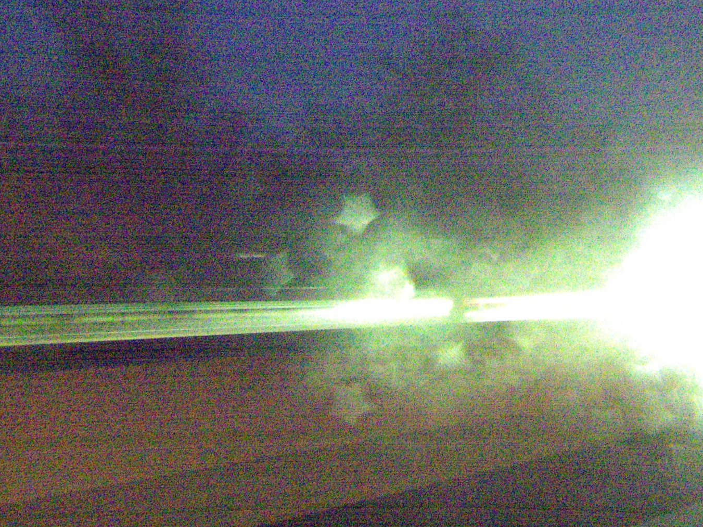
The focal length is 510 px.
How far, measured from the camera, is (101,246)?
27.0m

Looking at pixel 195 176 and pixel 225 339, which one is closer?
pixel 225 339

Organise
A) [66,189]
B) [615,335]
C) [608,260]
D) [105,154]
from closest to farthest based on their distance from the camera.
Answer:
[615,335]
[66,189]
[105,154]
[608,260]

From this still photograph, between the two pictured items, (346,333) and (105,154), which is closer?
(346,333)

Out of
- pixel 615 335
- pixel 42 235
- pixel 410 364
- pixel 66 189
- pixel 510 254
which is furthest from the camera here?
pixel 510 254

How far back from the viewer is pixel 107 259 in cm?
2769

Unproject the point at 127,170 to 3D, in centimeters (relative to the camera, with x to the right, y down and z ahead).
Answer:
(-1138, -459, 2775)

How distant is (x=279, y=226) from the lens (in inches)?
1481

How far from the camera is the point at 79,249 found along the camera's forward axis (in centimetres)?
2639

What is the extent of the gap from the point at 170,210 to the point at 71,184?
4.57 metres

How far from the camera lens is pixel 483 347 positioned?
3977 mm

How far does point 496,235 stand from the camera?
3880cm

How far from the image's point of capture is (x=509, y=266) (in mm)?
39495

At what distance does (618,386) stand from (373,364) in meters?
2.59

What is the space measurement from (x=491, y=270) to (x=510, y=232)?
3290 millimetres

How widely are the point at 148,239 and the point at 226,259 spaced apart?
20.2ft

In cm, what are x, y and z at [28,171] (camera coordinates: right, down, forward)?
(-1460, -402, 2523)

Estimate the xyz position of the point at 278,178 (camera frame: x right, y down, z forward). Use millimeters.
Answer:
(-5293, -6046, 38923)

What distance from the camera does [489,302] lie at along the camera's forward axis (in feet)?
19.0

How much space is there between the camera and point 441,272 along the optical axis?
120ft

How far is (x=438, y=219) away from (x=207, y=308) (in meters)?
26.5

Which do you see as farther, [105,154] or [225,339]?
[105,154]

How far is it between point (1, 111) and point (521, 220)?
3351cm
